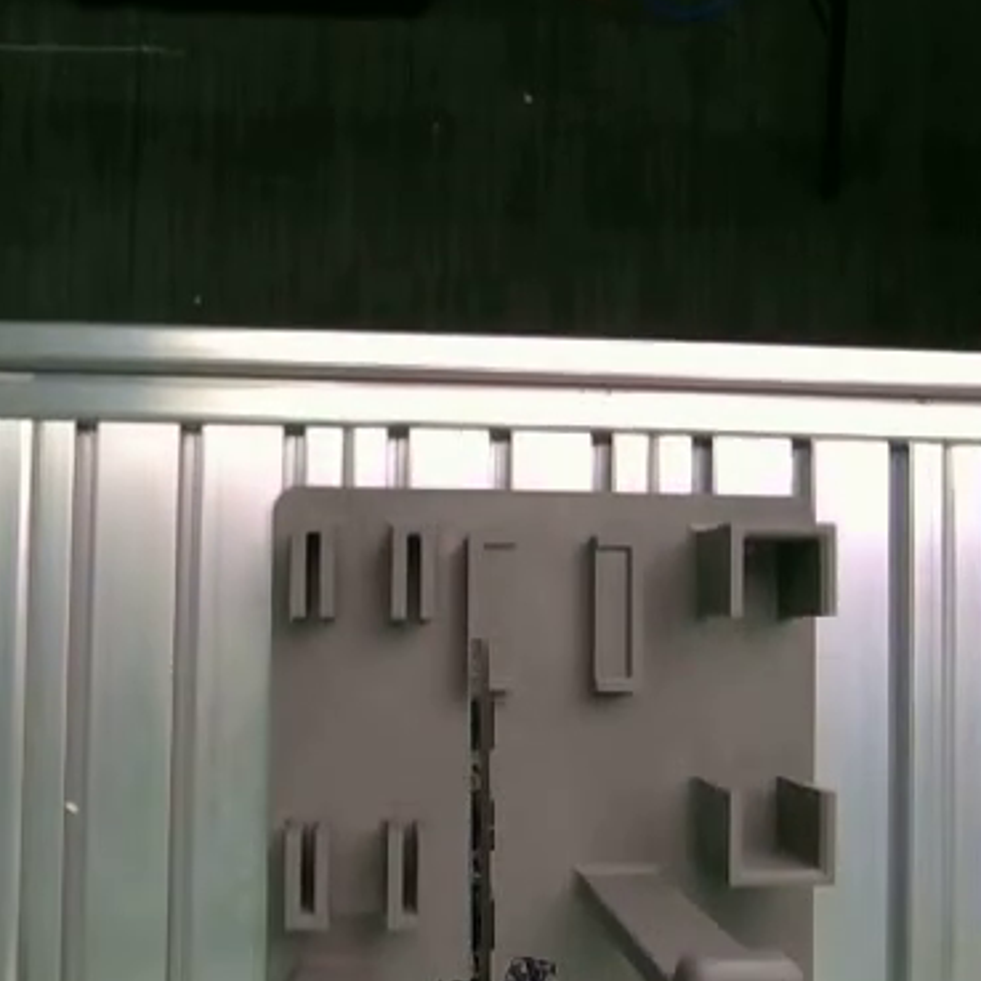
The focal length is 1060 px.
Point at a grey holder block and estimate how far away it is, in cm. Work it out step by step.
Pixel: (766, 838)
Opposite edges: (703, 833), (836, 833)
Apparent span = 836 - 703 = 133 px
True span: about 4.5 cm
Distance from the camera = focal length * true span / apparent span = 1060 * 4.5 / 133 = 35.9 cm
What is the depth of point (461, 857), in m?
0.394
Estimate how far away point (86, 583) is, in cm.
39.9
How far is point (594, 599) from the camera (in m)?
0.392
